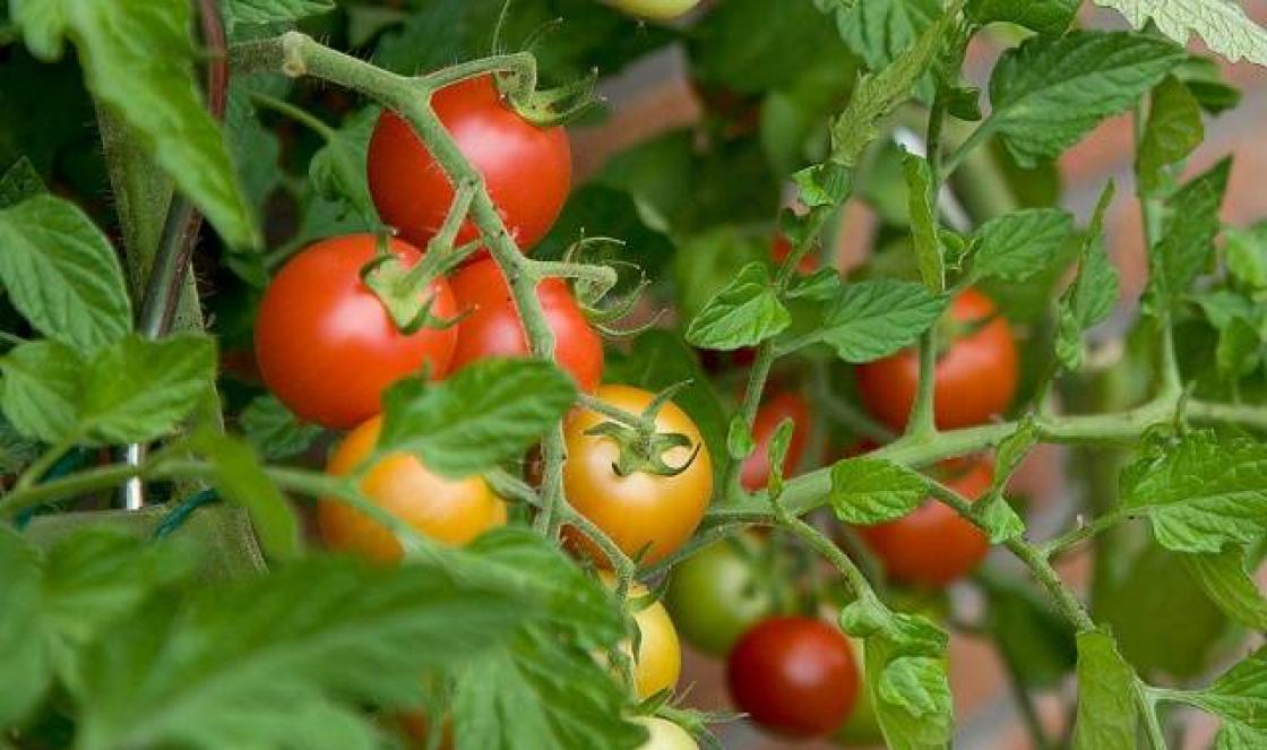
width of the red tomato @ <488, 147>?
50 mm
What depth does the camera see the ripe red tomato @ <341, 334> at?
630 mm
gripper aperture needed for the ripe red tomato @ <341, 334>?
49 mm
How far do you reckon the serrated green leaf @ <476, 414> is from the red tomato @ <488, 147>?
137 mm
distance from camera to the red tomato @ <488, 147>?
657 mm
